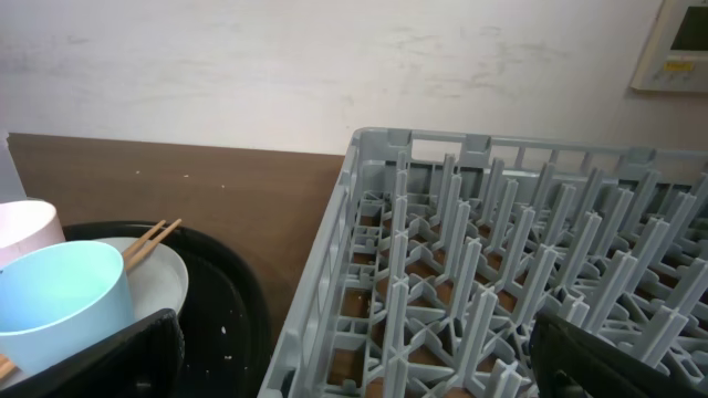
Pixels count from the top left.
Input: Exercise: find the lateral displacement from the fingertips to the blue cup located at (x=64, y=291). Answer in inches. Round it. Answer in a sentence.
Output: Taken left-right from the claw, the blue cup located at (x=64, y=291) is located 8 in left.
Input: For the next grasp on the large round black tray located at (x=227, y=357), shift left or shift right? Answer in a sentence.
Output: Horizontally, the large round black tray located at (x=227, y=357) is offset from the gripper to the left.
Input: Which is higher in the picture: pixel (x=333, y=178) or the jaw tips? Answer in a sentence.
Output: Pixel (x=333, y=178) is higher in the picture.
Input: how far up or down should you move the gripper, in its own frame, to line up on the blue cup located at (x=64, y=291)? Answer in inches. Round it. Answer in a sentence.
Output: The up/down move of the end effector in its own frame that lines it up with the blue cup located at (x=64, y=291) is 4 in down.
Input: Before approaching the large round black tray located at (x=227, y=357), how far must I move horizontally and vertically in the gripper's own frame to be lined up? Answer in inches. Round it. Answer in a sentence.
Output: The in-plane displacement from the gripper axis to the large round black tray located at (x=227, y=357) amounts to 4 in left and 6 in down.
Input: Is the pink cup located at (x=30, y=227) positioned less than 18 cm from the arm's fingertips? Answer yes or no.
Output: No
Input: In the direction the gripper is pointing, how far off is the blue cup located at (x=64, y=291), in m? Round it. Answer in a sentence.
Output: Ignoring sideways offset, the blue cup located at (x=64, y=291) is ahead of the fingertips along the gripper's pointing direction by 0.13 m.
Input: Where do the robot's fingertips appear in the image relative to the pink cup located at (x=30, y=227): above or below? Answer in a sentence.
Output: The robot's fingertips appear below the pink cup located at (x=30, y=227) in the image.
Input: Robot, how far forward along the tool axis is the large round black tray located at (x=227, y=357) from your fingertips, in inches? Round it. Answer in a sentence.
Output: Along where the gripper points, the separation between its tips and the large round black tray located at (x=227, y=357) is 5 in.
